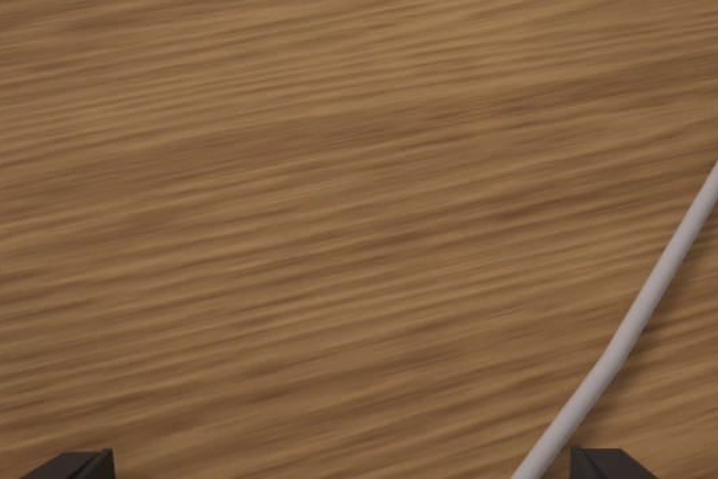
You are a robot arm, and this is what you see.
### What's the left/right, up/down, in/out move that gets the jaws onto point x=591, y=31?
Right 58 millimetres, up 83 millimetres, forward 55 millimetres

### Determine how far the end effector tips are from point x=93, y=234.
67 millimetres

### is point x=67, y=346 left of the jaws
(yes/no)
Yes

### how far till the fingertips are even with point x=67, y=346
11 millimetres

